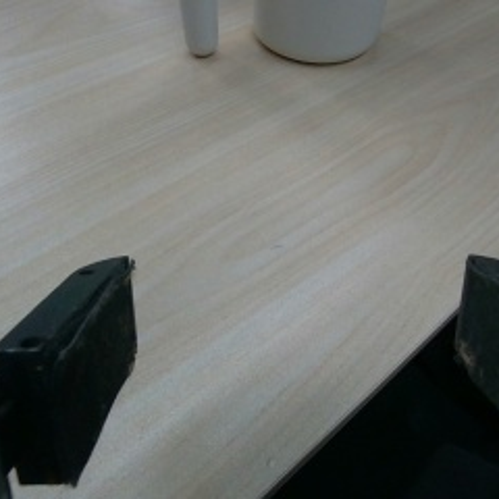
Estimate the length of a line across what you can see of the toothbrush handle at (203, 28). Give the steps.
Actual size ≈ 1.7 cm
Edge pixels: (184, 28), (217, 28)
Size in the image = 217 − 184 = 33 px
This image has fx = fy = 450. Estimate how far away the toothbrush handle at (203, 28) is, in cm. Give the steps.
Depth = focal length × actual size / size in the image = 450 × 1.7 / 33 = 23.2 cm
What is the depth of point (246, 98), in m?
0.22
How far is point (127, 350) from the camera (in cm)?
9.5
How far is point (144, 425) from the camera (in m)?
0.13
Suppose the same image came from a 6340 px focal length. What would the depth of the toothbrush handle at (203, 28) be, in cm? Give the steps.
Depth = focal length × actual size / size in the image = 6340 × 1.7 / 33 = 326.6 cm
